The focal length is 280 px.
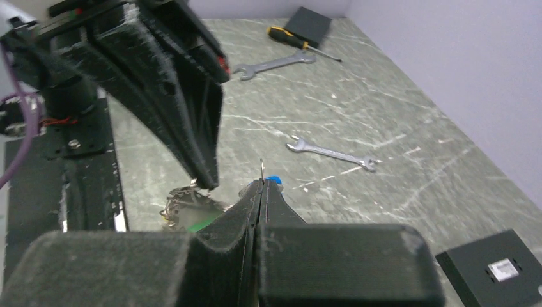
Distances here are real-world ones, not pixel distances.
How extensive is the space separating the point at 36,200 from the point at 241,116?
31.7 centimetres

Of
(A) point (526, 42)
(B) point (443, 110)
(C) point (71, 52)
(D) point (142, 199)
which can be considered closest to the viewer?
(C) point (71, 52)

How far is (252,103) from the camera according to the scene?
539 mm

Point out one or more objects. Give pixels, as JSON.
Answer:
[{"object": "blue tag", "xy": [272, 178]}]

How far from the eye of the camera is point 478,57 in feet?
1.926

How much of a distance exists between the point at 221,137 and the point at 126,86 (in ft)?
1.029

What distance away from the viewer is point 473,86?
1.988ft

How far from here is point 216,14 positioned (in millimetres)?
708

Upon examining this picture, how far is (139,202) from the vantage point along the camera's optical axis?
14.70 inches

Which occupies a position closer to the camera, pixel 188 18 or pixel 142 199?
pixel 188 18

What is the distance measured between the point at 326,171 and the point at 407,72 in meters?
0.452

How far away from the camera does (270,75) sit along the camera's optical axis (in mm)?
604

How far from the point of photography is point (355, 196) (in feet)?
1.509

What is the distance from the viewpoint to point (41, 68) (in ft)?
1.079

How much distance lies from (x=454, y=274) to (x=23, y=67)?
2.063 feet

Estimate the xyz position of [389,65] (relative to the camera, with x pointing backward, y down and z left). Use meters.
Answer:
(-0.752, -0.236, -0.309)

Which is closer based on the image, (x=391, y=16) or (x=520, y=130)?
(x=520, y=130)

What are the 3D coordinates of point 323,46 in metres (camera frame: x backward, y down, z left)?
(-0.734, -0.280, -0.125)
